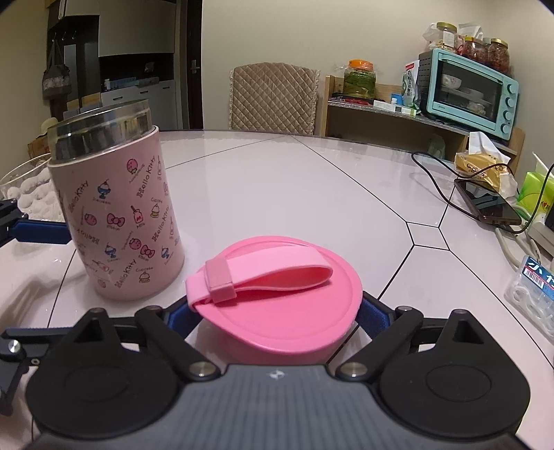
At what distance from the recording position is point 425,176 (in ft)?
1.263

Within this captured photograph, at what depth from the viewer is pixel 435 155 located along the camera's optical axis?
0.912 m

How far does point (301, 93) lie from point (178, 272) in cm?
107.9

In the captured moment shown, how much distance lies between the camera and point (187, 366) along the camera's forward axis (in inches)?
2.17

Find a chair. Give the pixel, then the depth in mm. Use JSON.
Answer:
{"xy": [274, 97], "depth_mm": 1059}

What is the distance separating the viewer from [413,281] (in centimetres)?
18.6

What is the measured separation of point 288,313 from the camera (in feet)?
0.389

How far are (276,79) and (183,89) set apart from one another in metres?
2.209

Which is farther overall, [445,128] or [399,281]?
[445,128]

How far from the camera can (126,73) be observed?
1931 mm

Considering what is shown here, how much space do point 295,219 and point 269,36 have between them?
1226 mm

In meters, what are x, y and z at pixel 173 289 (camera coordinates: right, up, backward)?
(-0.077, -0.041, -0.176)

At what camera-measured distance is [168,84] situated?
237.6cm

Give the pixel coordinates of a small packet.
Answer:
(533,294)

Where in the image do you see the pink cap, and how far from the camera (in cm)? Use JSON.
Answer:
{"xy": [277, 298], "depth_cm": 12.6}

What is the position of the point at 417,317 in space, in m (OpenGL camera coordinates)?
(0.053, -0.032, -0.085)

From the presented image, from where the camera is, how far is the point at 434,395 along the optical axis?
1.52 inches

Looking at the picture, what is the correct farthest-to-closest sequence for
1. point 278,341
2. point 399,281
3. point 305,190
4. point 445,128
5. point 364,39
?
point 364,39
point 445,128
point 305,190
point 399,281
point 278,341

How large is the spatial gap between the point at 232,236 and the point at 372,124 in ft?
3.482

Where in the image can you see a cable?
(518, 232)

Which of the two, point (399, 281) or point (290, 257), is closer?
point (290, 257)
